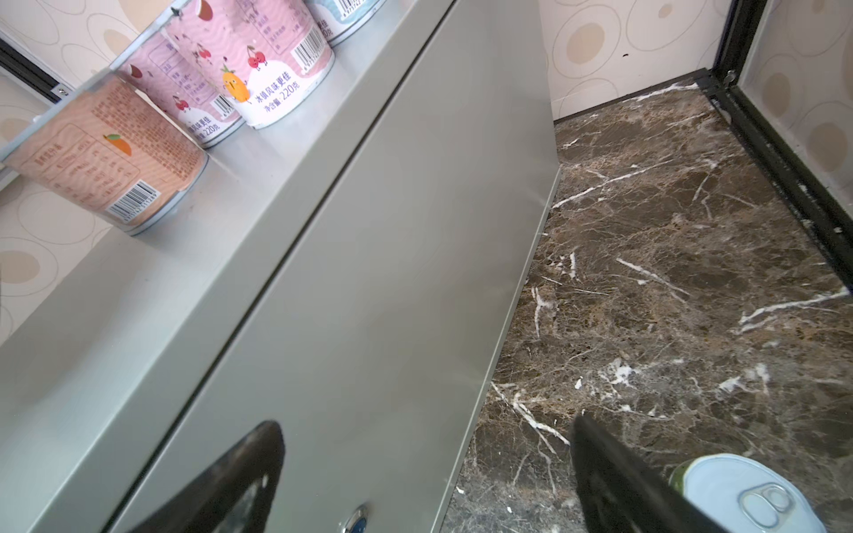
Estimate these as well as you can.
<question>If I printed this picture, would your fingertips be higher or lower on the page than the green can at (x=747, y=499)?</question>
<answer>In the picture, the fingertips appear higher than the green can at (x=747, y=499).</answer>
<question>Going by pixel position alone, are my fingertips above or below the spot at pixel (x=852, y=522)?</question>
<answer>In the image, the fingertips are above the spot at pixel (x=852, y=522).</answer>
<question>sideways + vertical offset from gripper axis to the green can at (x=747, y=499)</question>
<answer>Shift 237 millimetres to the right and 154 millimetres down.</answer>
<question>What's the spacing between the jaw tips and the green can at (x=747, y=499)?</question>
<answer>288 millimetres from the fingertips.</answer>
